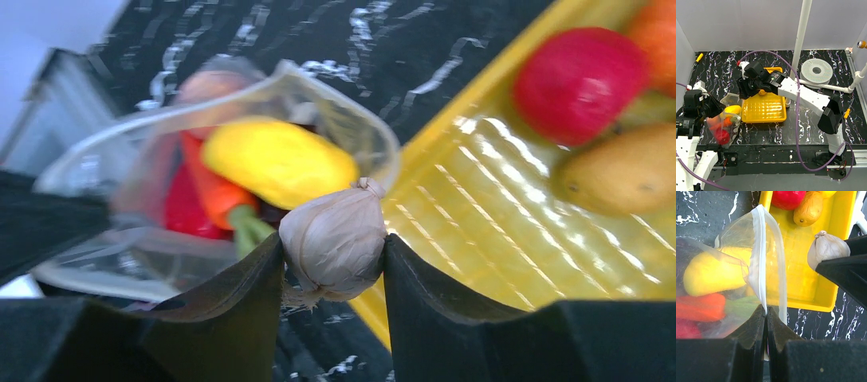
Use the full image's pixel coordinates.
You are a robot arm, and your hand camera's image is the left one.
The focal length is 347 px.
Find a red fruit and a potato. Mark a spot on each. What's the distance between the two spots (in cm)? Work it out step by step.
Red fruit: at (578, 70), depth ≈ 22.0 cm
Potato: at (630, 167), depth ≈ 22.5 cm
Offset across the image ≈ 7.2 cm
Depth offset = 22.5 − 22.0 = 0.5 cm
Distance = √(offset across the image² + depth offset²) = √(7.2² + 0.5²) = 7.2 cm
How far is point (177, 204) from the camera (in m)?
0.30
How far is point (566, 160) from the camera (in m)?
0.29
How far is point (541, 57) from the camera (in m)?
0.23
